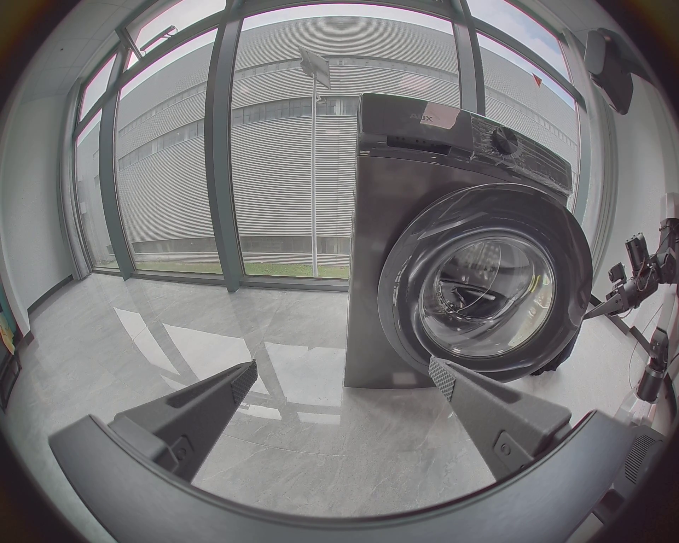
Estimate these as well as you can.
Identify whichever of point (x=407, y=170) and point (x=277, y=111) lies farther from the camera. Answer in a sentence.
For point (x=407, y=170) versus point (x=277, y=111), the deeper object is point (x=277, y=111).
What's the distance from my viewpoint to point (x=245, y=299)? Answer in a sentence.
The camera is separated from point (x=245, y=299) by 109.3 centimetres.
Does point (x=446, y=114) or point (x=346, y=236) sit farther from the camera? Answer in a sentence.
Of point (x=446, y=114) and point (x=346, y=236), the one with the larger depth is point (x=346, y=236).
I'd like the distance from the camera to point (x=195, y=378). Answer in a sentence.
The picture puts point (x=195, y=378) at a depth of 56.6 centimetres.
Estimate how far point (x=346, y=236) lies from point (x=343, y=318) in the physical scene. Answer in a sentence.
The distance from point (x=343, y=318) to point (x=346, y=236) is 49.2 centimetres.
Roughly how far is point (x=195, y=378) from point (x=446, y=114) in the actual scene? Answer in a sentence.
The distance separating point (x=195, y=378) and point (x=446, y=114) is roughly 110.8 centimetres.
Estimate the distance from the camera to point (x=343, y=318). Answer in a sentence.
The depth of point (x=343, y=318) is 97.0 centimetres.
